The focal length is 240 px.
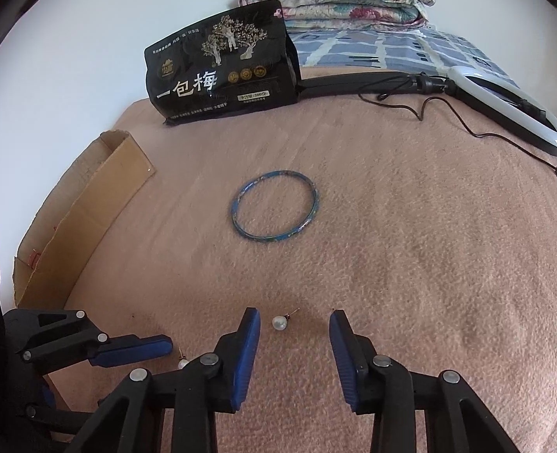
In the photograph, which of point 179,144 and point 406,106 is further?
point 179,144

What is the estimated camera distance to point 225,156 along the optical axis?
24.8 centimetres

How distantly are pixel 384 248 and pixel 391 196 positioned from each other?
1.86 inches

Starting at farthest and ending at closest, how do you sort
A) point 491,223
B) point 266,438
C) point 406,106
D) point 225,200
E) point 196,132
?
point 196,132
point 406,106
point 225,200
point 491,223
point 266,438

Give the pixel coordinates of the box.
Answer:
[82,211]

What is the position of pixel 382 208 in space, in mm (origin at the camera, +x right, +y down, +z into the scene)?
(75, -14, 163)

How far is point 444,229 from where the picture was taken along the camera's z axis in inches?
5.50

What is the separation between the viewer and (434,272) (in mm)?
126

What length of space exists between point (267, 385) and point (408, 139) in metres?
0.239

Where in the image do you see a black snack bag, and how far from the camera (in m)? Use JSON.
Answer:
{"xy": [222, 64], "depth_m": 0.271}

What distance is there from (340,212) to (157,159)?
0.262 m

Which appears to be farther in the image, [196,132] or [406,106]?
[196,132]

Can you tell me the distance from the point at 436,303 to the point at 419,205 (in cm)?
7.5

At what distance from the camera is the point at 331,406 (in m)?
0.098

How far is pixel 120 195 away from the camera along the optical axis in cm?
24.2

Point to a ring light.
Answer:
[524,109]

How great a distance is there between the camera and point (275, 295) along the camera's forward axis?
0.475ft

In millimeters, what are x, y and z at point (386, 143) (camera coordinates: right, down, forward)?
(101, -82, 204)

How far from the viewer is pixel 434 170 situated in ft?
0.567

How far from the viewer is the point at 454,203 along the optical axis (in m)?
0.150
